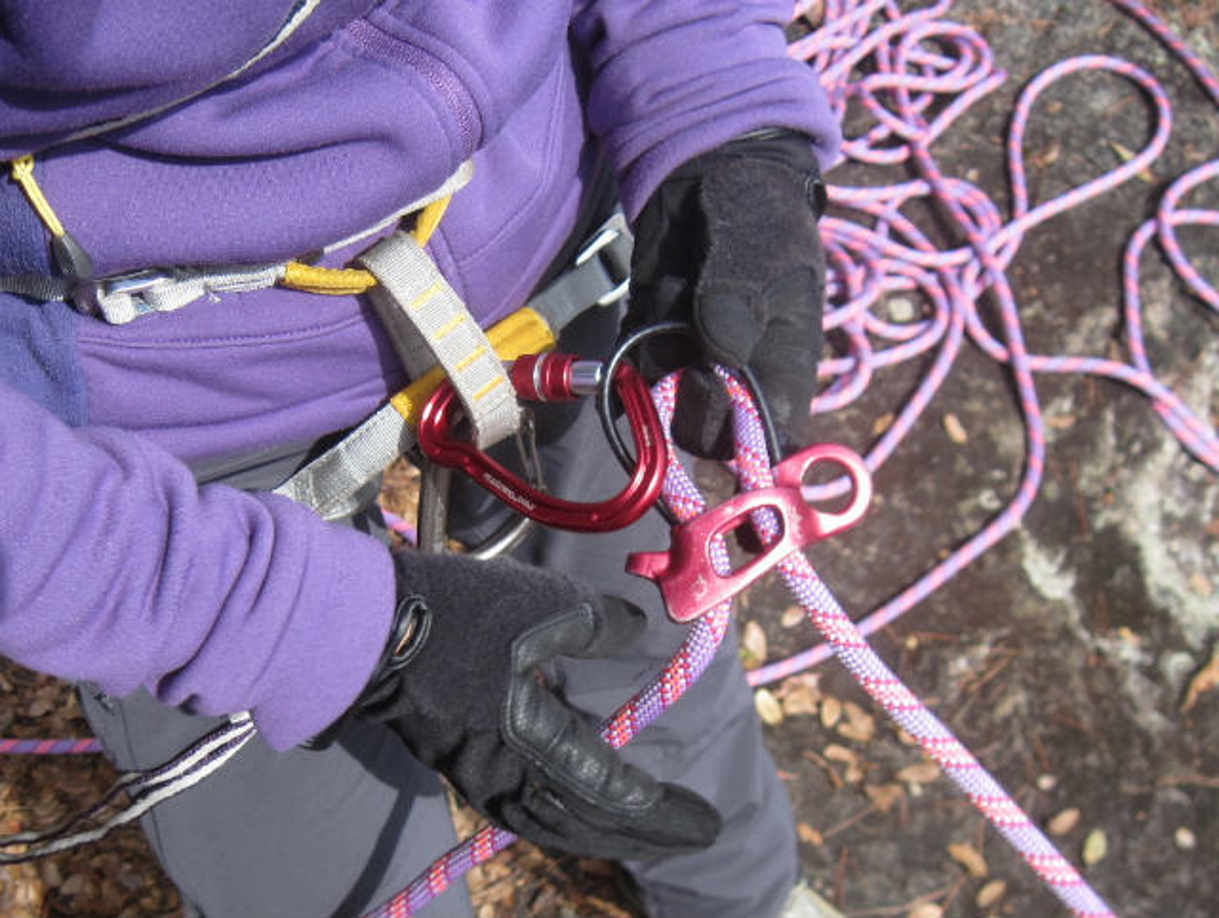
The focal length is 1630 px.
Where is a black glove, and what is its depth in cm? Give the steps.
Position in the image: (517, 713)
Edge pixels: (399, 557), (654, 858)
Size in pixels = sqrt((654 - 399)^2 + (858 - 557)^2) = 394 px
Real size ≈ 18.3 cm
Distance from the camera = focal length * real size / size in pixels = 1630 * 18.3 / 394 = 75.7 cm
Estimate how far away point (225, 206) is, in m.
0.67
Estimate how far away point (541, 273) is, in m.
0.86
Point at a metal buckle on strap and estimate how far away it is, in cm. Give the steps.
Position in the image: (115, 288)
Edge pixels: (73, 301), (172, 275)
Size in pixels = sqrt((172 - 73)^2 + (301 - 275)^2) = 102 px
Real size ≈ 4.3 cm
Distance from the camera = focal length * real size / size in pixels = 1630 * 4.3 / 102 = 68.7 cm
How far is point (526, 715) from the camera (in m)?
0.75
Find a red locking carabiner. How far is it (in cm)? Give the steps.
Position in the image: (555, 389)
Edge pixels: (419, 425), (665, 461)
Size in pixels = sqrt((665 - 419)^2 + (461 - 425)^2) = 249 px
Real size ≈ 11.7 cm
Distance from the camera = focal length * real size / size in pixels = 1630 * 11.7 / 249 = 76.6 cm
